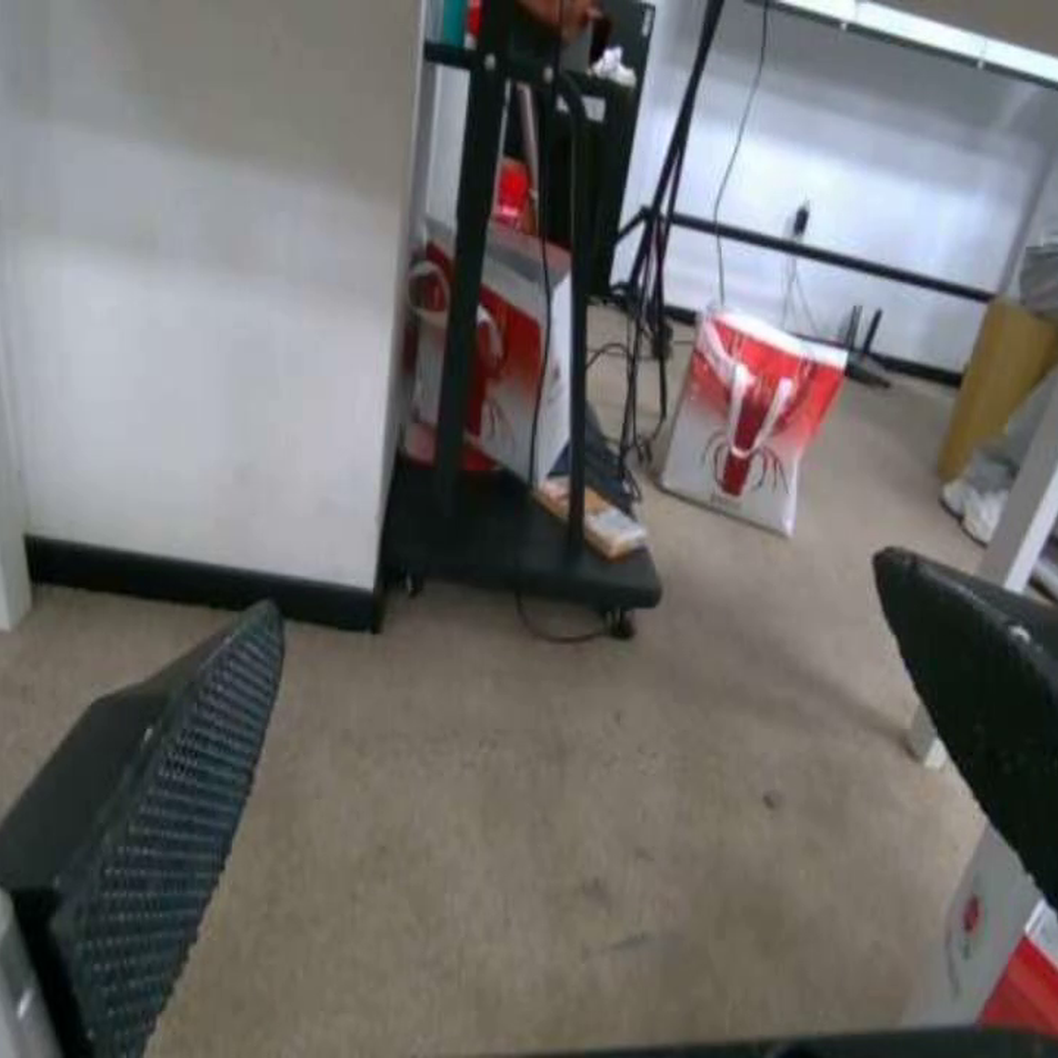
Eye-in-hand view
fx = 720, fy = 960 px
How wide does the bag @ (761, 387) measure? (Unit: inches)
10.2 inches
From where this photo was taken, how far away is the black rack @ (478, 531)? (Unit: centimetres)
106.7 centimetres
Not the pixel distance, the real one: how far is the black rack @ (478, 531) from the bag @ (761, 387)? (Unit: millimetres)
669 millimetres
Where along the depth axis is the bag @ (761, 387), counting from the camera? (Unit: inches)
55.2 inches
